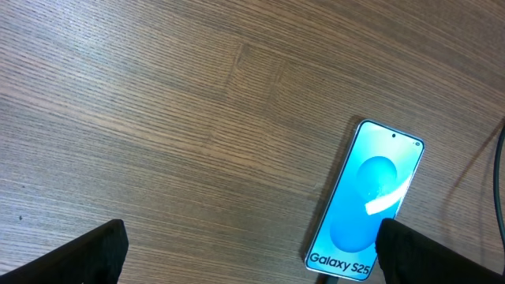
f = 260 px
<question>Lateral offset, tool tip to the phone at pixel (384,154), in millimeters? No need to be exact. Use a full sentence.</question>
<answer>To line the gripper up with the phone at pixel (384,154), it needs to move 120 millimeters to the right.</answer>
<question>Would the gripper still be short of the phone at pixel (384,154) after advancing 100 millimeters in the direction it points? Write 1 for yes and 0 for no.</question>
<answer>1</answer>
